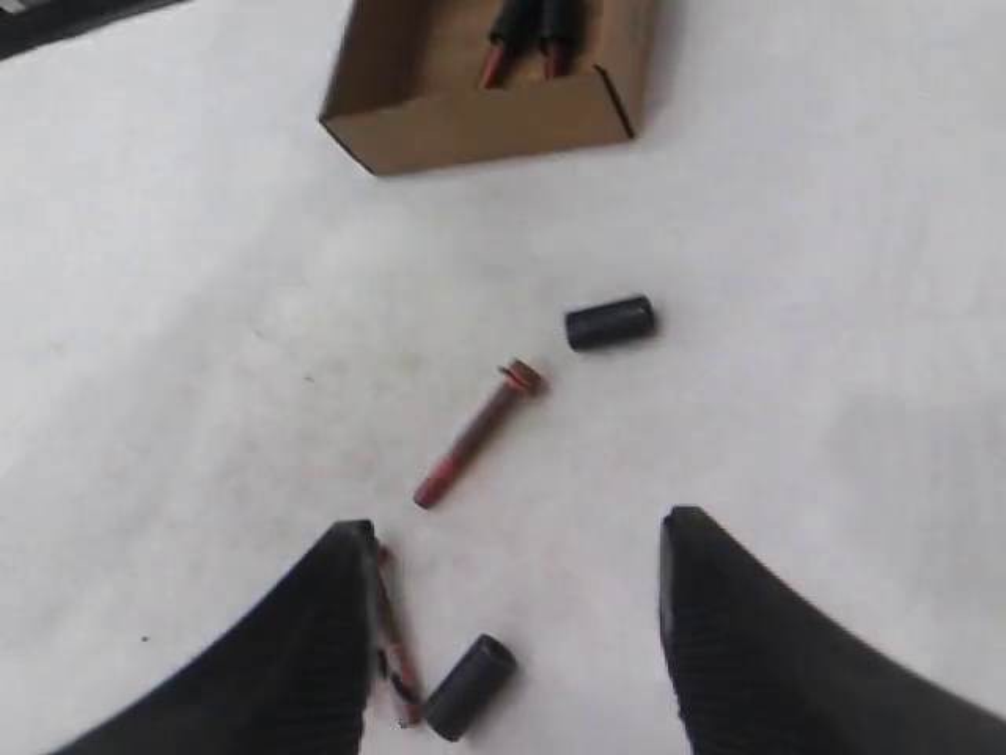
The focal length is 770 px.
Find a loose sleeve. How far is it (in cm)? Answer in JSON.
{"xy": [612, 323], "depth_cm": 33.6}
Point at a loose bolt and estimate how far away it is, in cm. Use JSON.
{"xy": [473, 433], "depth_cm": 34.4}
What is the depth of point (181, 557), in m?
0.386
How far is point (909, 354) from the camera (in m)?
0.289
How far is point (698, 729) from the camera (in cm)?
10.3
